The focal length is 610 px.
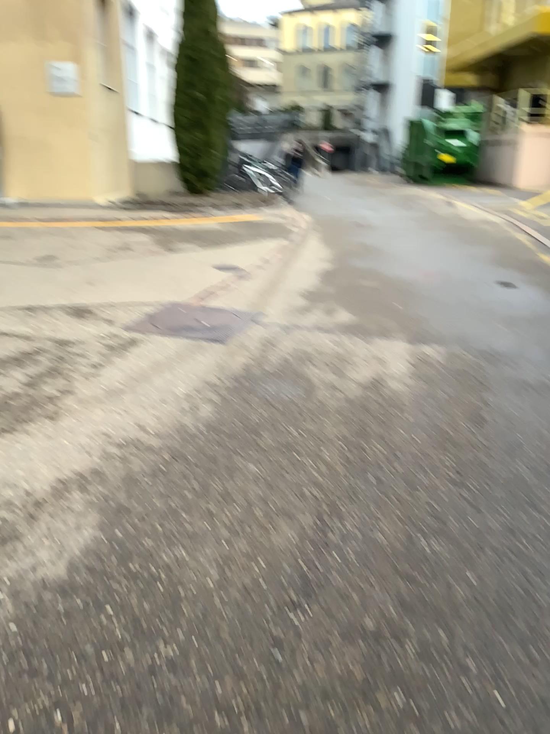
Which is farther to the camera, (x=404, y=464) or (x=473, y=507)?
(x=404, y=464)

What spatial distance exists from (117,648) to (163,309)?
3486 mm

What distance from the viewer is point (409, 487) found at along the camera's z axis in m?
2.52

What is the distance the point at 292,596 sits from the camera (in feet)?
6.22

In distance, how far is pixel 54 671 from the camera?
1612 mm

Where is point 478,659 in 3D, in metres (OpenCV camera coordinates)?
(0.57, 0.84, 1.70)

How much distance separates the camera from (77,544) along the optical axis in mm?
2117

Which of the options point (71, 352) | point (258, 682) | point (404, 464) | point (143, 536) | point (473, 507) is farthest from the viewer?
point (71, 352)

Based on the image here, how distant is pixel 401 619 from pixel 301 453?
3.39 ft

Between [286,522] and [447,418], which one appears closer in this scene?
[286,522]

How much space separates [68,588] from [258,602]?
0.60 m

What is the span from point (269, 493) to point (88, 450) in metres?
0.88

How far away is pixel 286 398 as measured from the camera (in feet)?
10.9

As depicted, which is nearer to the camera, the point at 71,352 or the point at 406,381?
the point at 406,381

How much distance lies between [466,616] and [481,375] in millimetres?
2131

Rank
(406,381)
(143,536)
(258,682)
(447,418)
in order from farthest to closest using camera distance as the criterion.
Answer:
(406,381) → (447,418) → (143,536) → (258,682)

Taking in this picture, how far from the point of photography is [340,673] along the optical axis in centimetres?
162

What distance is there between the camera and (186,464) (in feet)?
8.67

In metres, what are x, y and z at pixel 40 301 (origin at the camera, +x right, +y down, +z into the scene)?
(-1.91, -0.47, 4.98)

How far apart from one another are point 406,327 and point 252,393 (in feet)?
5.61

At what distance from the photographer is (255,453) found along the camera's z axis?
275 cm

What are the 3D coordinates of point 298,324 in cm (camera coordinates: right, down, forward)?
(19, -27, 468)

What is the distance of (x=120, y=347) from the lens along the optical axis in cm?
405
